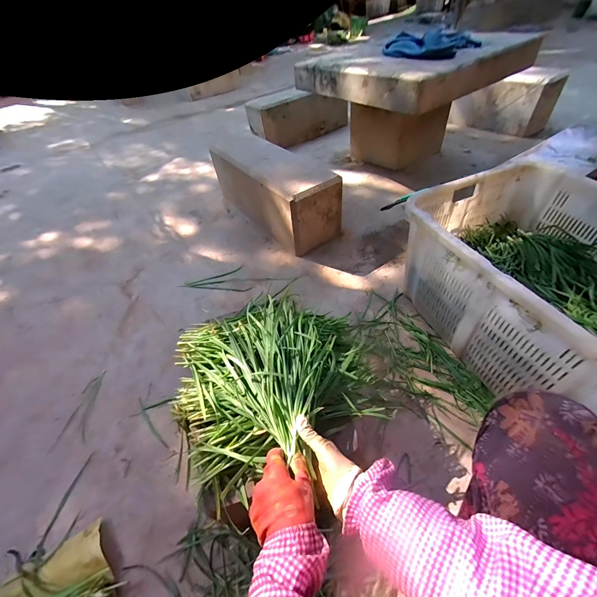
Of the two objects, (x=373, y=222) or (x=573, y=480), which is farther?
(x=373, y=222)

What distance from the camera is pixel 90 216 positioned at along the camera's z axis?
148.2 centimetres

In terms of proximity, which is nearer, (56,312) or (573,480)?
(573,480)

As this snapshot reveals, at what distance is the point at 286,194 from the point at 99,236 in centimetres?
101.1

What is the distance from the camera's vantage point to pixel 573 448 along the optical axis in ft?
0.937

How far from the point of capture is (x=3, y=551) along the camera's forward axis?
23.65 inches

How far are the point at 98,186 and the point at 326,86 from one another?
1442 millimetres

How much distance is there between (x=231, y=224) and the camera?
135.4 centimetres

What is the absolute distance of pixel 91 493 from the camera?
2.171 feet

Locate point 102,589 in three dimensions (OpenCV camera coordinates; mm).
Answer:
(-368, 547, 523)

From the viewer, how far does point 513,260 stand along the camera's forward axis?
760mm

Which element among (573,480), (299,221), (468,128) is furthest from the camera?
(468,128)

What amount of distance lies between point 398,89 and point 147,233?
124.1 centimetres

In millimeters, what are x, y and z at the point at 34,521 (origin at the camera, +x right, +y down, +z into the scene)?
(-605, 511, 637)

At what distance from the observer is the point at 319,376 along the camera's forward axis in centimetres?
54.6

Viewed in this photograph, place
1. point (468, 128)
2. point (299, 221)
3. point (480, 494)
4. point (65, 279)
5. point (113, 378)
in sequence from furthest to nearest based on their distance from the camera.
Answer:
point (468, 128), point (65, 279), point (299, 221), point (113, 378), point (480, 494)

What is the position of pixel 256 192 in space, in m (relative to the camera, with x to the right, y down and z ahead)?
(-0.178, -0.445, 1.168)

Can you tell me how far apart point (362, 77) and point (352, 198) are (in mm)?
461

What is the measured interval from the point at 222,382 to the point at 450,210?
786 millimetres

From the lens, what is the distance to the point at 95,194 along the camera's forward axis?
1.637 m

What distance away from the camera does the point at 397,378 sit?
777 mm

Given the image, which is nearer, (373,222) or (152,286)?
(152,286)

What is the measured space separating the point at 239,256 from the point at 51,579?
1003 mm
